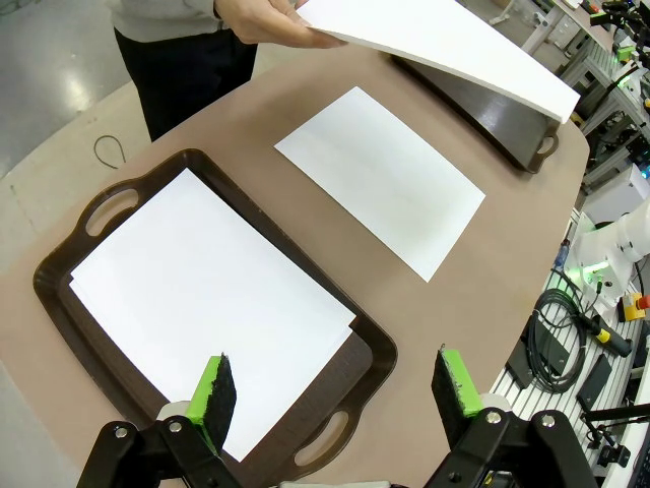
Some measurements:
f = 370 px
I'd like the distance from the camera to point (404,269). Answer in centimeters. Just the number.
50.0
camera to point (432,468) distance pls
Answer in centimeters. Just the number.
40.7
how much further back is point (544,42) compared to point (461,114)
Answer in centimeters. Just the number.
212.9
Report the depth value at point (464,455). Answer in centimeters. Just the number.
7.6
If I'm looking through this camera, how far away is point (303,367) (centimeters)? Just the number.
41.7
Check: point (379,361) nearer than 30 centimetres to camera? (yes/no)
No
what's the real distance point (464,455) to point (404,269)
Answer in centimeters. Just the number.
43.1
